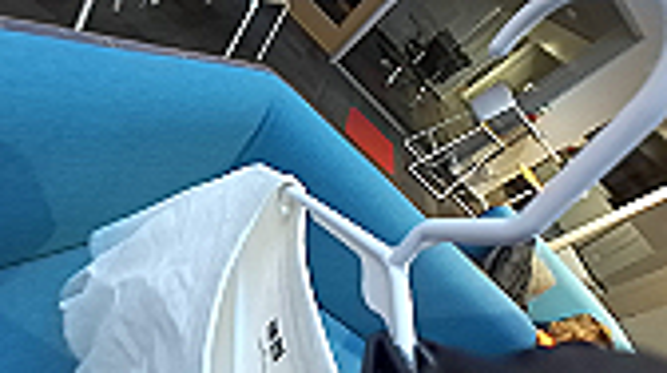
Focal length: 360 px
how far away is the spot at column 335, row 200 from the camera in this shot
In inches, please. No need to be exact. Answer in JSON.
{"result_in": 29}
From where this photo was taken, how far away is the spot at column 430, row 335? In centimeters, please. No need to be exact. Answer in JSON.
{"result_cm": 87}
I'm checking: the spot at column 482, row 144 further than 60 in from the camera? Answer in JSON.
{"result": true}
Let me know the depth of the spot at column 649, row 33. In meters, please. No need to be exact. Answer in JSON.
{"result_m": 2.85}
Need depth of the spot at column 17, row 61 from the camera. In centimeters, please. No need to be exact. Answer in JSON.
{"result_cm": 34}
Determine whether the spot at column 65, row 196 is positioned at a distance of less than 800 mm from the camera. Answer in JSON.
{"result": true}
